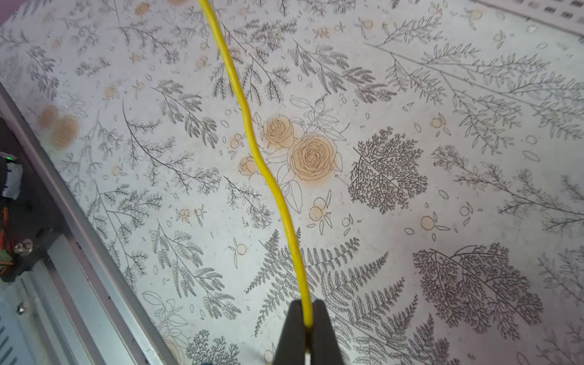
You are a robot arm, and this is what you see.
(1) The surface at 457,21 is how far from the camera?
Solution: 20.6 cm
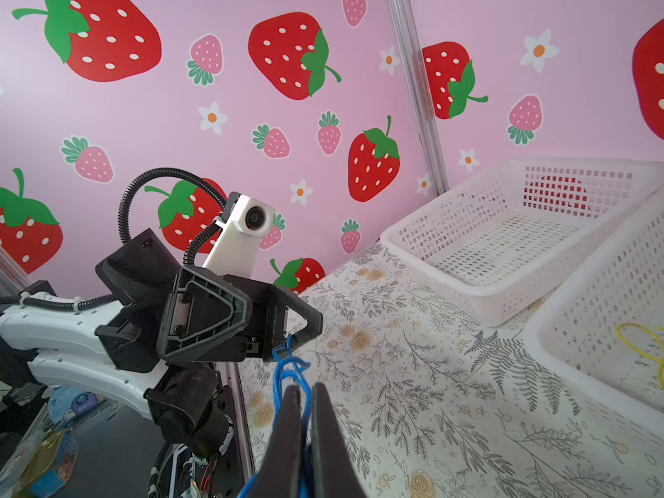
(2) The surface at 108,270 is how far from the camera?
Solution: 25.2 cm
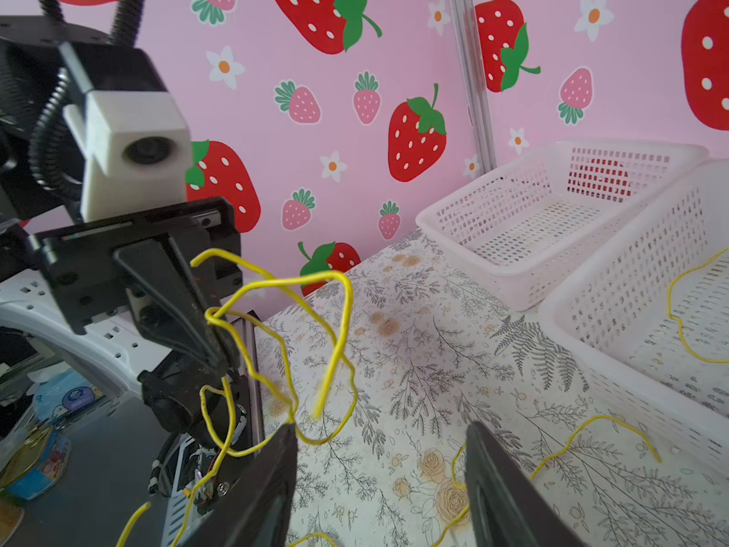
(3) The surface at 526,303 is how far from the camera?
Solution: 41.0 cm
